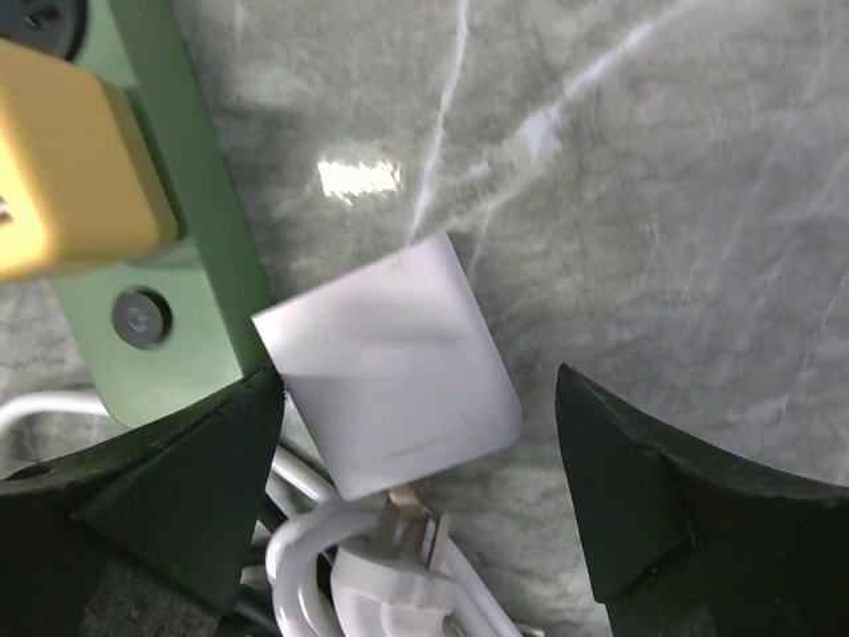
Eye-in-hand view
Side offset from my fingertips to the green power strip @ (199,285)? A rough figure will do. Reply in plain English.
6 cm left, more or less.
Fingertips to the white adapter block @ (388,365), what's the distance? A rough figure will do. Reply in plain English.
Distance is 2 cm.
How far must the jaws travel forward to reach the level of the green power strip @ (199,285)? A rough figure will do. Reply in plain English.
That'd be 1 cm.
